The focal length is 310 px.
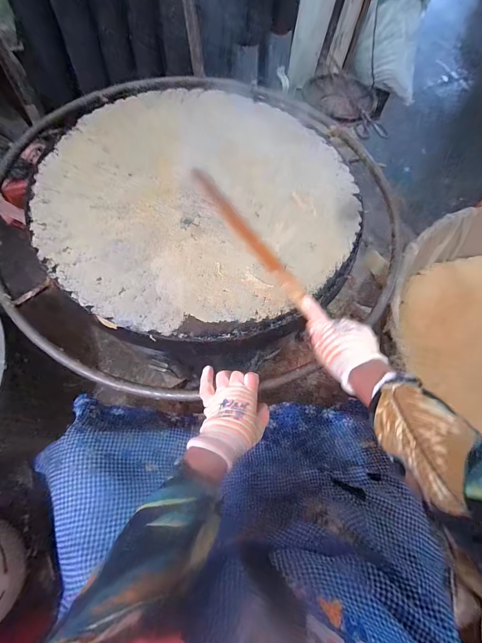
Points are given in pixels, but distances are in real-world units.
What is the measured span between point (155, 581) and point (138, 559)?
26 mm

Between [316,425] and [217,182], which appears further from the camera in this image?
[316,425]

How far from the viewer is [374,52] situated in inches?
55.65

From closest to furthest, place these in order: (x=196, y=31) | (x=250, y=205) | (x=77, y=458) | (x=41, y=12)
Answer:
(x=77, y=458)
(x=250, y=205)
(x=196, y=31)
(x=41, y=12)

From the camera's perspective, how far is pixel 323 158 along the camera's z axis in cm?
66.3

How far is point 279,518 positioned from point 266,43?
1339 mm

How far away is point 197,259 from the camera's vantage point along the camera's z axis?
0.53 meters

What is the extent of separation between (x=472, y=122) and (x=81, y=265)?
2.30 meters

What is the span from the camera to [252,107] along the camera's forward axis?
0.72m

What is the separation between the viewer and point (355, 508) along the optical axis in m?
0.47

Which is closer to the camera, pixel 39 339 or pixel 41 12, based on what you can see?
pixel 39 339

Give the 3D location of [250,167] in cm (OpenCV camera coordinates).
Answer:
(1.9, -31.6, 62.8)

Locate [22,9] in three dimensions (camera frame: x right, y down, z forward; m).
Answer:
(-0.652, -0.931, 0.911)

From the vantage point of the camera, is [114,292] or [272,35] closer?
[114,292]

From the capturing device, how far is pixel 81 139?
0.61m

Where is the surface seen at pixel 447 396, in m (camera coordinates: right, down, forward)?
(0.487, 0.177, 0.719)

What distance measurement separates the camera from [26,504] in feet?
2.46

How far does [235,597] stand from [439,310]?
768mm

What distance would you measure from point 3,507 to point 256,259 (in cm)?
84.3

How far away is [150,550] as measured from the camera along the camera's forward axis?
313mm

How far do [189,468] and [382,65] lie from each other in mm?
1912

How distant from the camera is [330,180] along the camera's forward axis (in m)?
0.64

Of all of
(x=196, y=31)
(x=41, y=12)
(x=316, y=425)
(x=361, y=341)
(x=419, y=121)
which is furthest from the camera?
(x=419, y=121)
